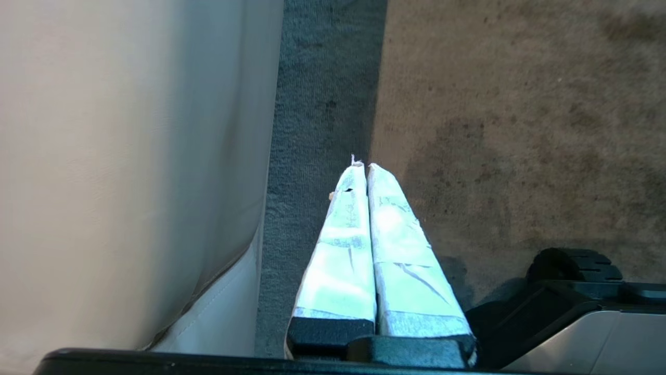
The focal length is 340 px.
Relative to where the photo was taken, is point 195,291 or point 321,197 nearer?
point 195,291

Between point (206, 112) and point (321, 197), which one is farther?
point (321, 197)

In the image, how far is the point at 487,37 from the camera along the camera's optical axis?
511mm

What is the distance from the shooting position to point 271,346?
57.9 cm

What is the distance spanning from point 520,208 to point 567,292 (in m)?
0.237

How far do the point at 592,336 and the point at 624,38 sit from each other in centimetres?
46.6

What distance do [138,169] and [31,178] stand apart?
3.6 cm

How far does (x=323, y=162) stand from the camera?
21.27 inches

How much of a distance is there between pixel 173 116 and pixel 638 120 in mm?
662

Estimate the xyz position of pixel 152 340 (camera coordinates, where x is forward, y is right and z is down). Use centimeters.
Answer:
(15.8, -8.5, 6.8)

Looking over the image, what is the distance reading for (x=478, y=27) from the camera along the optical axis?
510 mm

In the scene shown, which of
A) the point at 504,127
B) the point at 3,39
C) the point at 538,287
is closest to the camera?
the point at 3,39

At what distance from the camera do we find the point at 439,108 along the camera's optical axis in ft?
1.723

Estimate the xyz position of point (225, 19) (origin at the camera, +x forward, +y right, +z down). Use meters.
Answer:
(0.159, -0.052, -0.084)

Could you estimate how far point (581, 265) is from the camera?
44.0cm

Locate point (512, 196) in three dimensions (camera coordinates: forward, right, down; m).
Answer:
(0.537, 0.285, 0.002)

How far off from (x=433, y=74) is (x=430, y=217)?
224 mm

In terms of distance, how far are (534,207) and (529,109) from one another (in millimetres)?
155

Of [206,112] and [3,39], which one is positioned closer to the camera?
[3,39]

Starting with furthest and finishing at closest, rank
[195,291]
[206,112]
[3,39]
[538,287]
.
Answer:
[538,287]
[195,291]
[206,112]
[3,39]

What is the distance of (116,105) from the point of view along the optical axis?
4.84 inches

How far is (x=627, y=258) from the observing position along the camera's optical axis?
54.1cm

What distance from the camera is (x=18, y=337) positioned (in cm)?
13.0
